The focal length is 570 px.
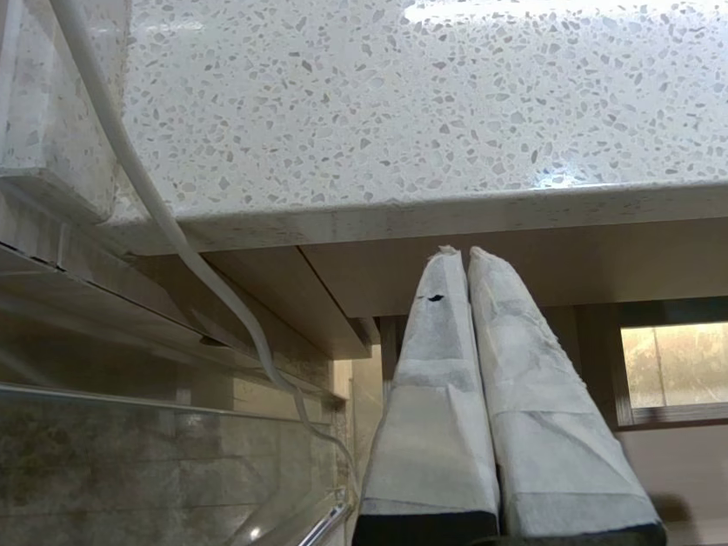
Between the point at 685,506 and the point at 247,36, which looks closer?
the point at 247,36

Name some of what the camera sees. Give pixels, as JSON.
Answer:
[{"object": "drawer", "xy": [641, 263]}]

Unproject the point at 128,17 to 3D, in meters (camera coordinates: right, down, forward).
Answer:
(-0.096, -0.104, 0.241)

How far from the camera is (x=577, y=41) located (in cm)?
21.9

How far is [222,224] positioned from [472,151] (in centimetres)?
10.0

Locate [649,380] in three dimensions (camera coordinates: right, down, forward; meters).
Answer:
(0.400, 0.151, 0.743)

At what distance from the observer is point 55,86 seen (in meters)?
0.20

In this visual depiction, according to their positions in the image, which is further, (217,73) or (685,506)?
(685,506)

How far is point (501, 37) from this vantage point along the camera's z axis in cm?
22.3

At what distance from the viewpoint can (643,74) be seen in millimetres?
213

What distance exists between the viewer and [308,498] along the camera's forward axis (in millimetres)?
718

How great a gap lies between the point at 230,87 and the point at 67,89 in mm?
56

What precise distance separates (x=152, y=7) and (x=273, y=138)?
0.08m

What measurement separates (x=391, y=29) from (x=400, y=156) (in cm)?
5.6

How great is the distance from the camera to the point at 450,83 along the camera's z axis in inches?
8.65

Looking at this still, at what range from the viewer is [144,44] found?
0.783ft

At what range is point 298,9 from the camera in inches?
9.25
